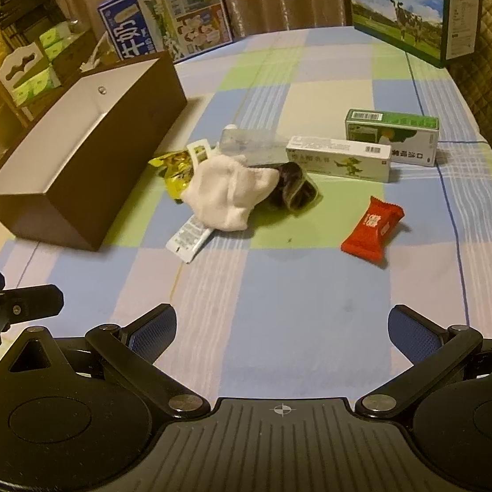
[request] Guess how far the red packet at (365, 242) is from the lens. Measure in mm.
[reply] It's about 312 mm away.
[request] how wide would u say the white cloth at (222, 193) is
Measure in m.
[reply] I'd say 0.076 m.
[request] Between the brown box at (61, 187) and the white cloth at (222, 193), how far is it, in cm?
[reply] Best guess: 19.5 cm.
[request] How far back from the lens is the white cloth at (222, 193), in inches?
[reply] Estimated at 13.6 in.
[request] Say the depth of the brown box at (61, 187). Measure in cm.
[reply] The brown box at (61, 187) sits about 31.8 cm away.
